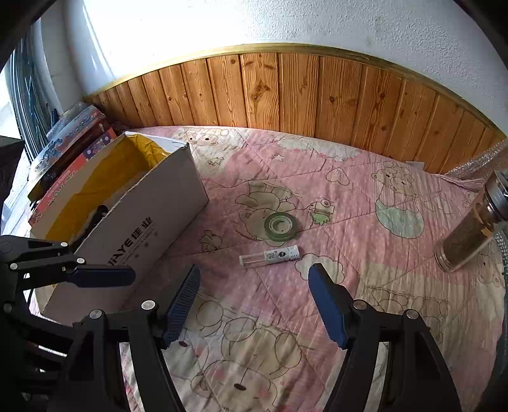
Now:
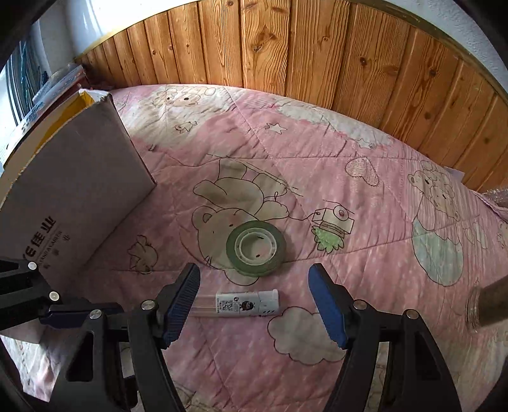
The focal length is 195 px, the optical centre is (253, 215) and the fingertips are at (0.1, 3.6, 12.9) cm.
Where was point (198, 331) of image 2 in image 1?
[256, 276]
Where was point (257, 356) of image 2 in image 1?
[292, 284]
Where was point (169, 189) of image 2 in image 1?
[219, 202]
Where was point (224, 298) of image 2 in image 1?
[269, 252]
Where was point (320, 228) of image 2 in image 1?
[314, 212]
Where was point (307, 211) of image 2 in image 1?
[305, 204]
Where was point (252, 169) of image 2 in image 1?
[269, 185]
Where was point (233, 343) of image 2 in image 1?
[277, 279]
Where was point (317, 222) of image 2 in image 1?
[312, 209]
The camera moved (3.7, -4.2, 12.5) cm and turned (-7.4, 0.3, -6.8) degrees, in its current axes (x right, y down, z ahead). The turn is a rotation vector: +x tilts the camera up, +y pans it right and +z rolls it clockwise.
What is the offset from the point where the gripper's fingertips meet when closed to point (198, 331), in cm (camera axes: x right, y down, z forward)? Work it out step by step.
Match in image 1: (256, 276)
Lens distortion: too large to triangulate
Depth ≈ 13.0 cm
Right of the camera ≈ -4.3 cm
Down from the camera ≈ 9.3 cm
From the fingertips = (right, down, depth) - fingertips = (-4.3, 9.3, 13.0) - (0.1, 3.6, 12.9) = (-4.4, 5.7, 0.1) cm
Between the fingers? no
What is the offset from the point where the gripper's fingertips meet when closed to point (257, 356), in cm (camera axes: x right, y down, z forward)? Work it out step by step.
Match in image 1: (292, 284)
Lens distortion: too large to triangulate
Depth ≈ 12.0 cm
Right of the camera ≈ 0.3 cm
Down from the camera ≈ 10.9 cm
From the fingertips = (right, down, depth) - fingertips = (0.3, 10.9, 12.0) - (0.1, 3.6, 12.9) = (0.2, 7.3, -0.9) cm
Between the fingers? no
